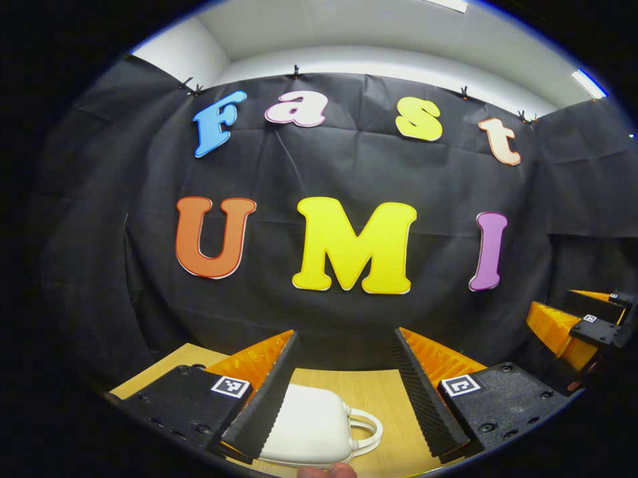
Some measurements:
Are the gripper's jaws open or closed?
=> The gripper's jaws are open.
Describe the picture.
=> A wide-angle view shows an open black and orange gripper over a wooden table with a white object on it, in front of a black cloth with colorful letters reading "Fast UMI".
the depth at the point at (276, 305) (m)? No need to be exact.
=> 0.57 m
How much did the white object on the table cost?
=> I can't tell its price from the photo.
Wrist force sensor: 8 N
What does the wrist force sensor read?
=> 8 N
Is the wooden table @ (385, 398) at less than 1 m from the camera? Yes or no?
=> yes
